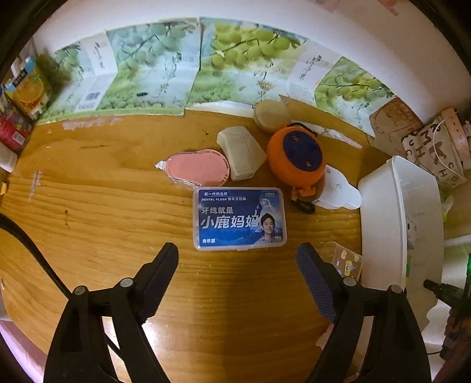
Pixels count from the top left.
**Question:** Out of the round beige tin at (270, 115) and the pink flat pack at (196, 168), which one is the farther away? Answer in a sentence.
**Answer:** As for the round beige tin at (270, 115) and the pink flat pack at (196, 168), the farther away is the round beige tin.

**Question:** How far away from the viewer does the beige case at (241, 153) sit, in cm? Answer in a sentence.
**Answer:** The beige case at (241, 153) sits 19.4 centimetres from the camera.

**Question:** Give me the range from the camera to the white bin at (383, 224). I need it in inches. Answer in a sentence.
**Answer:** From the lens, the white bin at (383, 224) is about 7.1 inches away.

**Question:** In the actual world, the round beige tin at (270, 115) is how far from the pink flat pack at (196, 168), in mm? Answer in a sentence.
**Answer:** The distance of the round beige tin at (270, 115) from the pink flat pack at (196, 168) is about 124 millimetres.

